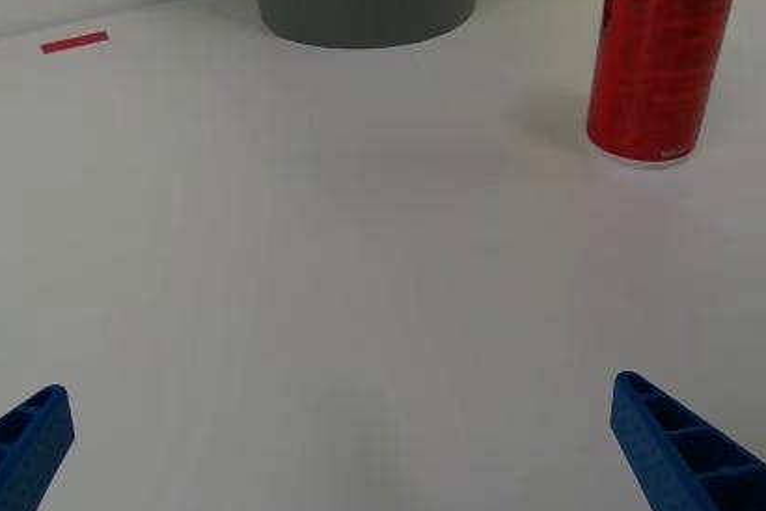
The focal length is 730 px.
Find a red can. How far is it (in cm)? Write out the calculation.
Pixel: (664, 40)
Opposite edges: (601, 25), (719, 48)
Size in the image = sqrt((719 - 601)^2 + (48 - 25)^2) = 120 px
Real size ≈ 5.0 cm
Distance = focal length * real size / size in the image = 730 * 5.0 / 120 = 30.4 cm
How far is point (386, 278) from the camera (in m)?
0.289
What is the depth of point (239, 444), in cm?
22.8
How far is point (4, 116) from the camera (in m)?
0.424
